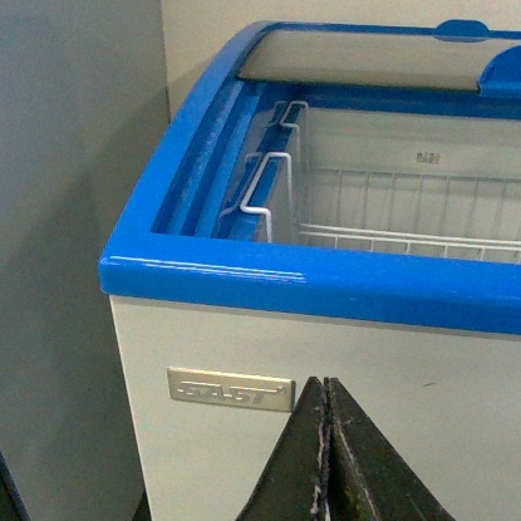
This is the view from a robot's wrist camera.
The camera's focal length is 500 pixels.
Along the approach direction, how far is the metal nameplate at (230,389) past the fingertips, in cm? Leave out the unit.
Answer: 14.4
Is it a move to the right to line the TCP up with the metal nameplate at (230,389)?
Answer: nope
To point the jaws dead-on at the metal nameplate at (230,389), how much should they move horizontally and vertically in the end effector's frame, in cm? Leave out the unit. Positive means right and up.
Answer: (-3.5, -12.4)
